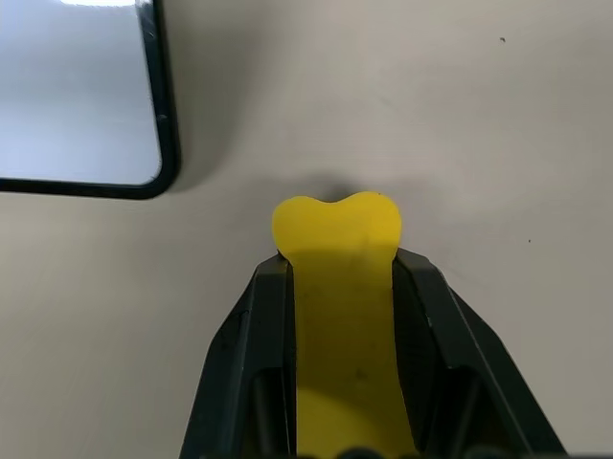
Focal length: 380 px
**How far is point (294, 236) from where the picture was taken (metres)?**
0.089 metres

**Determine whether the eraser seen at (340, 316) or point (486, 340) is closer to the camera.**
point (486, 340)

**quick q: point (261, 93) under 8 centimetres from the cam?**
no

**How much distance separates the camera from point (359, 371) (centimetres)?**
8.8 centimetres

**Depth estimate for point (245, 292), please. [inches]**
3.1 inches

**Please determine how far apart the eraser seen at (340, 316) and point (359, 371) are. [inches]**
0.5 inches

